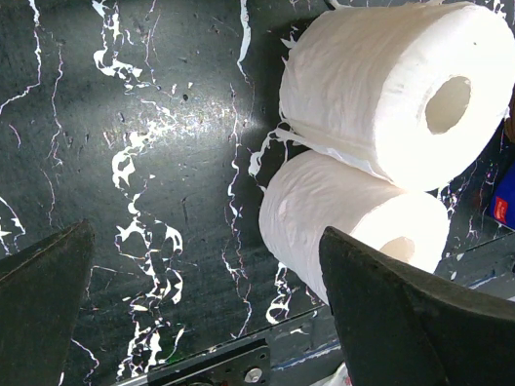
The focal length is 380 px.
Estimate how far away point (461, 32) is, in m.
0.206
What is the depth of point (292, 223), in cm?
28.9
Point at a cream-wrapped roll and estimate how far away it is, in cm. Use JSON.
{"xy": [316, 192], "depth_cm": 27.9}
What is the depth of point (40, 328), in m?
0.105
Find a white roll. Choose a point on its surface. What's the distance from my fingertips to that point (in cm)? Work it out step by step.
Where the fingertips would meet: pixel (203, 233), depth ≈ 14.9 cm
White roll: pixel (398, 92), depth ≈ 20.7 cm
Ahead = object depth - fingertip depth = 20.7 - 14.9 = 5.8 cm
Right of the fingertips ≈ 10.6 cm
Down from the fingertips ≈ -7.0 cm
Total distance = √(ahead² + right² + down²) = √(5.8² + 10.6² + (-7.0)²) = 14.0 cm
